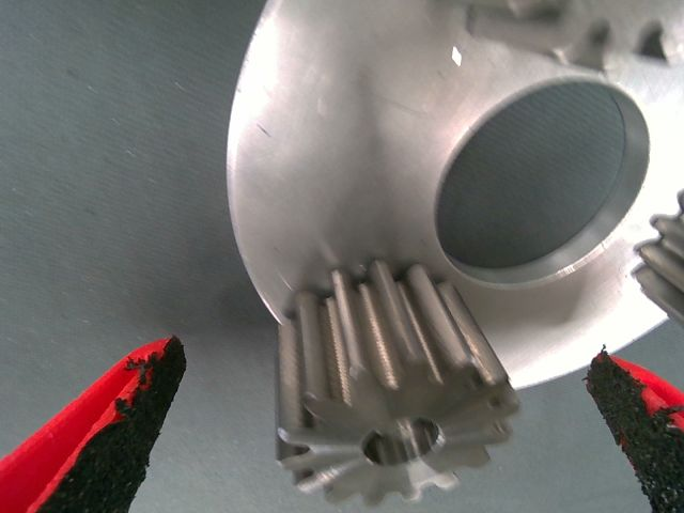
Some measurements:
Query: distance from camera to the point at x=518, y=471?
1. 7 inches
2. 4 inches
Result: 1
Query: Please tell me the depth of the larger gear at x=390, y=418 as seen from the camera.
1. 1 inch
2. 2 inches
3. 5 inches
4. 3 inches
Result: 4
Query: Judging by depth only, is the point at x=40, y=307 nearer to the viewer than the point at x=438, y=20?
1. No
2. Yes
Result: 1
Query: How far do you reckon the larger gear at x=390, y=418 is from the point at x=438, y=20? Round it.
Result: 3 inches.
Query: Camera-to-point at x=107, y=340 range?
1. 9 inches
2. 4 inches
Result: 2
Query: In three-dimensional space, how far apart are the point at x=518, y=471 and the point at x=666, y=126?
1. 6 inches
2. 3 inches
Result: 1
